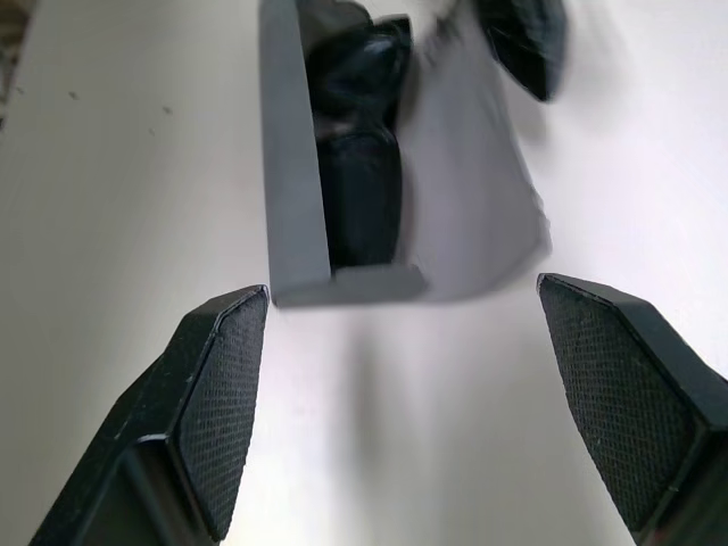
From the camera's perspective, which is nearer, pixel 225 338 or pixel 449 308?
pixel 225 338

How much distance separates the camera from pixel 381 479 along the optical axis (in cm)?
15.7

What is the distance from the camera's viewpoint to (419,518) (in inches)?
6.06

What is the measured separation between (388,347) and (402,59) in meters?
0.130

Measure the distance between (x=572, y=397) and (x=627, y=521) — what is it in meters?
0.023

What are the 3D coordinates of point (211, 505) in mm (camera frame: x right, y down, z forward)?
(-21, 34, 66)

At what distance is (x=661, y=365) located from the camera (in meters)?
0.062

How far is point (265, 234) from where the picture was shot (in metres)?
0.175

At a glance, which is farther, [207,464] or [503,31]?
[503,31]

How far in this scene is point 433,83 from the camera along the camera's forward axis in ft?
0.737

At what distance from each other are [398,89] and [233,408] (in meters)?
0.177

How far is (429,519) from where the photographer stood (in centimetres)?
15.4

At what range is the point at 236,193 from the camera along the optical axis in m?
0.181

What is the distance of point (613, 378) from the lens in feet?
0.237

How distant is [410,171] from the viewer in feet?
0.685

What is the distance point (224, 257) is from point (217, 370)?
104 millimetres

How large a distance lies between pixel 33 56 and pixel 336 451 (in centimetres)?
21.1

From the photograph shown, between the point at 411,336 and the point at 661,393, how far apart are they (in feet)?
0.394

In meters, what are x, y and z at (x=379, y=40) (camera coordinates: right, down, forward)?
(0.010, -0.103, 0.199)

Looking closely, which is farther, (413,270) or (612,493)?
(413,270)

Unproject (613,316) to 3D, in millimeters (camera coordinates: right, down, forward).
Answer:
(41, 7, 72)
